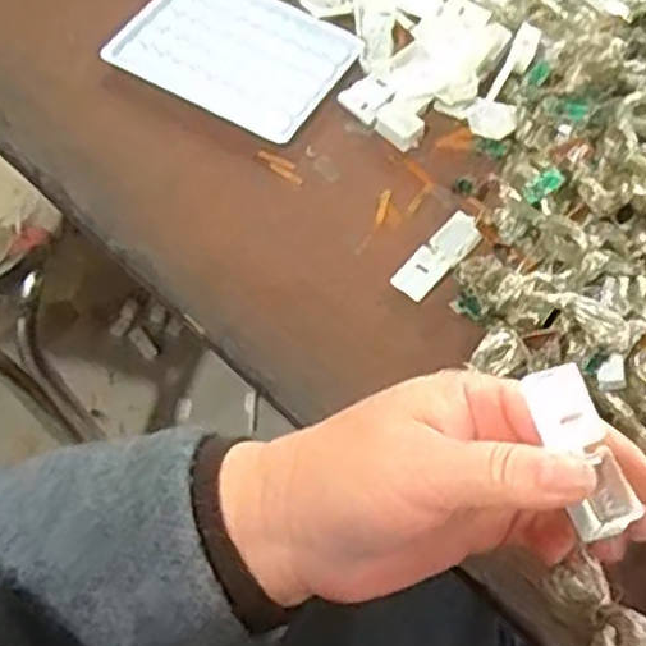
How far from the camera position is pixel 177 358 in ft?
4.38

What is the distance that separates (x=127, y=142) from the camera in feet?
1.75

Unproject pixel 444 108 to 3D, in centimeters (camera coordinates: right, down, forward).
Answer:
(7.3, -12.7, 51.5)

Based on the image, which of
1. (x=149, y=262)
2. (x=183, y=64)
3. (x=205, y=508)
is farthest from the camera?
(x=183, y=64)

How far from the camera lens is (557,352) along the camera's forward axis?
1.396 ft

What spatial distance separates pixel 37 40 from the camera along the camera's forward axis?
1.894 ft

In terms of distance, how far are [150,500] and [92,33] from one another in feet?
1.19

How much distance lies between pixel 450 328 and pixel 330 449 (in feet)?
0.57

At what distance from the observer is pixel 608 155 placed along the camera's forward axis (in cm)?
44.6

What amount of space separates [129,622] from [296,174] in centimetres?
27.7

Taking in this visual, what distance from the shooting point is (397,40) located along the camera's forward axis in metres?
0.54

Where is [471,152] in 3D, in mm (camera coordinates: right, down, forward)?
(87, -99, 504)

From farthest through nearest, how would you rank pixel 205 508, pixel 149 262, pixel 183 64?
pixel 183 64 > pixel 149 262 > pixel 205 508

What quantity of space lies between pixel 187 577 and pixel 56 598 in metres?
0.05

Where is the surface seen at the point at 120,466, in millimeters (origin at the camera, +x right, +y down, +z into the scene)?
(-72, 52, 325)

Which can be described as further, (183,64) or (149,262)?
(183,64)

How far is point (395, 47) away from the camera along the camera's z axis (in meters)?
0.54

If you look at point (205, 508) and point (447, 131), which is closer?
point (205, 508)

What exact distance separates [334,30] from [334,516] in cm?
36.3

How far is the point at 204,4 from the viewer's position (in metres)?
0.57

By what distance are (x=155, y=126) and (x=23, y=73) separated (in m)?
0.10

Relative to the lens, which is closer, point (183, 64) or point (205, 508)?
point (205, 508)

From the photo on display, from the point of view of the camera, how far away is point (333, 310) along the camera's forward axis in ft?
1.51
